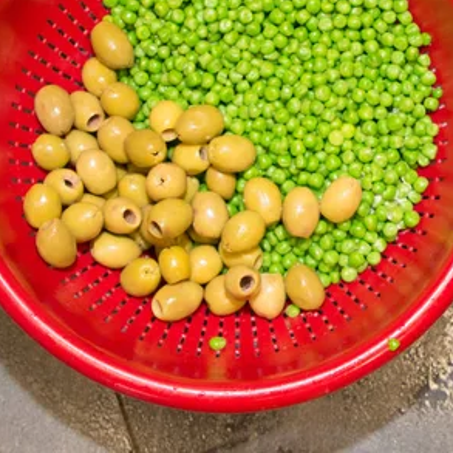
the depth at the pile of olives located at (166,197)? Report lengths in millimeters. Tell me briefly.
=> I'd estimate 588 mm.
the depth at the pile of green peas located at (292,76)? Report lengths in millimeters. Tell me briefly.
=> I'd estimate 622 mm.
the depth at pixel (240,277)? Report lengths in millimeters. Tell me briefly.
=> I'd estimate 573 mm.
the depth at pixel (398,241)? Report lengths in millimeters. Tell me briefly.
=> I'd estimate 617 mm.
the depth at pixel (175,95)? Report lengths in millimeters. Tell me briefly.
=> I'd estimate 627 mm.
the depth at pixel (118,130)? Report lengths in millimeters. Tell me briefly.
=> I'd estimate 606 mm.
